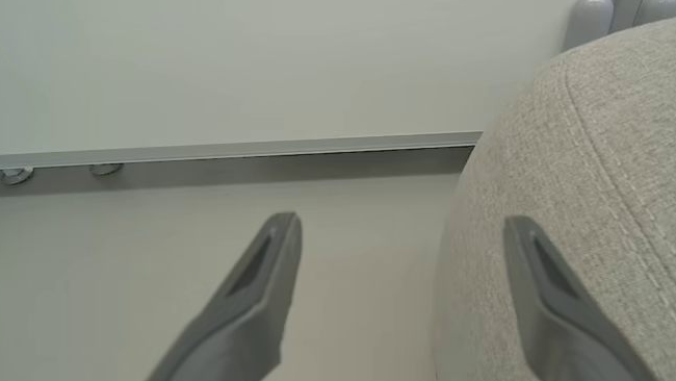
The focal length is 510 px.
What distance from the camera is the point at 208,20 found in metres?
0.489

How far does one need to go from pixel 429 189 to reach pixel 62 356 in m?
0.426

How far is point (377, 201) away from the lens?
2.038ft

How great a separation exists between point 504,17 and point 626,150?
0.357 m

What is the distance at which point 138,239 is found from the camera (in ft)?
1.996

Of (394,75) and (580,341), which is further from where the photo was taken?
(394,75)

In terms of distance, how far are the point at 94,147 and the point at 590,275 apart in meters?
0.575

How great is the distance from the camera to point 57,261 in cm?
59.5

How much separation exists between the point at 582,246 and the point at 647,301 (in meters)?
0.029

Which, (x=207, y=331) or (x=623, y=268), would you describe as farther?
(x=623, y=268)

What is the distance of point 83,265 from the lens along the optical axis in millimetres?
588

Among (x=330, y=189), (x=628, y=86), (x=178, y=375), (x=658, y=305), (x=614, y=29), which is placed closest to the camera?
(x=178, y=375)

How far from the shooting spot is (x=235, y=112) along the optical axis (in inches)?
22.21

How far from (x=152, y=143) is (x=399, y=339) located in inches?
13.78

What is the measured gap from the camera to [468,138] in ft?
1.926

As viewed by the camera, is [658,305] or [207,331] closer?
[207,331]

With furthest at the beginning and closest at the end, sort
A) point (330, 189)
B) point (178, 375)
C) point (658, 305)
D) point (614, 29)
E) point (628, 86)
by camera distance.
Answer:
point (330, 189), point (614, 29), point (628, 86), point (658, 305), point (178, 375)

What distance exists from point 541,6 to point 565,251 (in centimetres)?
38.5

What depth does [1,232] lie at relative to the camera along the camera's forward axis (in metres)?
0.635

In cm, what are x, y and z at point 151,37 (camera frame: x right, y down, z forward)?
(-17.8, -14.6, 50.3)

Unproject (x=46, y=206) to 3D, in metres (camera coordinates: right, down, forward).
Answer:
(-0.363, 0.020, 0.664)

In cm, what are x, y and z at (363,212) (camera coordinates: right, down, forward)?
(3.1, 2.7, 61.0)

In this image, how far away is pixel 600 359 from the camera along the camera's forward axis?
72 mm
